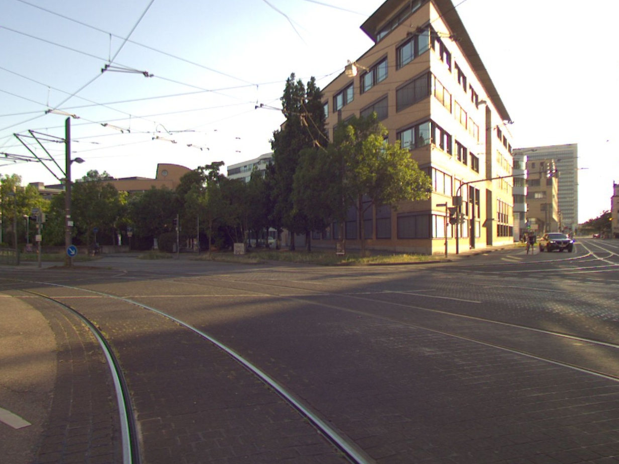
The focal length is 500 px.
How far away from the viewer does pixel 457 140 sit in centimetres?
4878

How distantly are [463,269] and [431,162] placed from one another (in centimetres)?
1925

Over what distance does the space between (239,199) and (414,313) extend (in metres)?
38.8

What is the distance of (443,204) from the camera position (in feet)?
117

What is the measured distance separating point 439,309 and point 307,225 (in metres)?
31.9

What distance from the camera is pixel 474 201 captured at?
55658 mm

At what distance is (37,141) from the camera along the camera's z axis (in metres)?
25.8

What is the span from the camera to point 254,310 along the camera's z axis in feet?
31.8

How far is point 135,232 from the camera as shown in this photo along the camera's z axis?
53.4m

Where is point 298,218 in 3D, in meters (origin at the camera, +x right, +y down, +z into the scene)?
(-0.94, -1.10, 41.80)

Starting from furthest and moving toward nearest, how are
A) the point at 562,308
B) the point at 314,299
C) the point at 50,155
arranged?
the point at 50,155 → the point at 314,299 → the point at 562,308

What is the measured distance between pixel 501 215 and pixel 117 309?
76473mm

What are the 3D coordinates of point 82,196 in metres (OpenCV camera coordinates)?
(-20.77, -3.20, 45.07)

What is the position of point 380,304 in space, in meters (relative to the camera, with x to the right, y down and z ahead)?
(1.48, 1.48, 10.58)

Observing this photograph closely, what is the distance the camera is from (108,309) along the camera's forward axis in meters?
10.1

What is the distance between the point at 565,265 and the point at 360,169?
39.9 feet

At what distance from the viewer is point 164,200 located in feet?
176

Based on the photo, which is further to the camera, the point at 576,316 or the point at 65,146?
the point at 65,146

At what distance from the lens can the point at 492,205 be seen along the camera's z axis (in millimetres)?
68546

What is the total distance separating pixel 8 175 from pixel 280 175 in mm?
30740

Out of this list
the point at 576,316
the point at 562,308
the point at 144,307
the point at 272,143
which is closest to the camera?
the point at 576,316

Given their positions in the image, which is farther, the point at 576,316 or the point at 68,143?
the point at 68,143

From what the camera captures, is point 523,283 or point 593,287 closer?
point 593,287
